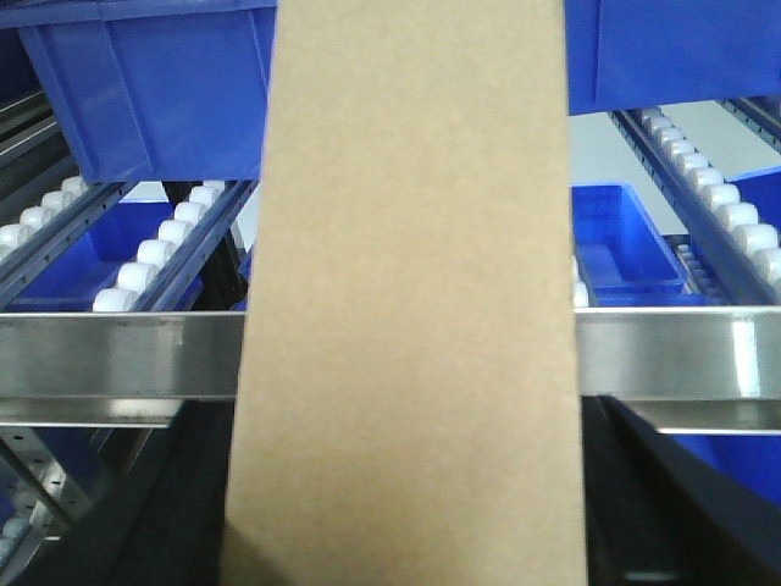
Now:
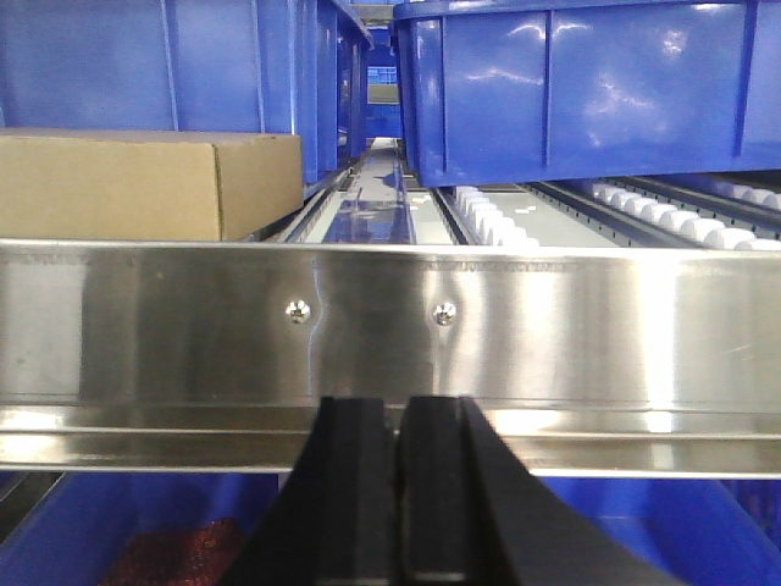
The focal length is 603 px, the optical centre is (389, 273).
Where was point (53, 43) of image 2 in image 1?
[170, 53]
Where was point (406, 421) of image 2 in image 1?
on the gripper
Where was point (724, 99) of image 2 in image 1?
out of view
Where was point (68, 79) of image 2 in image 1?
[187, 82]
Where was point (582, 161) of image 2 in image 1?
[640, 99]
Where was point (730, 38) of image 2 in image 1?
out of view
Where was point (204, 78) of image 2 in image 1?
hidden
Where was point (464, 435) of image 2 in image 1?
on the gripper
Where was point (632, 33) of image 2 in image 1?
out of view
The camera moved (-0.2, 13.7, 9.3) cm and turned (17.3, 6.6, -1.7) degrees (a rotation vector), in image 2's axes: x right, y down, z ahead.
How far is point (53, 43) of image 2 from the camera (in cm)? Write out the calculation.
Match in image 1: (170, 53)
Lens distortion: small
Corrected for the turn = (170, 53) rotated by (-17.3, -6.6, 1.7) degrees = (108, 231)
Shift in y = 231 − 43 = 188 px
Pixels from centre = 231 − 273 = -42 px
Depth = (focal length × move down − pixels from centre × move ahead) / shift = (603 × 13.7 − (-42) × 9.3) / 188 = (8261.1 − (-390.6)) / 188 = 8651.7 / 188 = 46.0 cm
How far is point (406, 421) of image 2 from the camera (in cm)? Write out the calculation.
Match in image 1: it moves with the camera, so can't triangulate
Depth by eye ≈ 10.3 cm
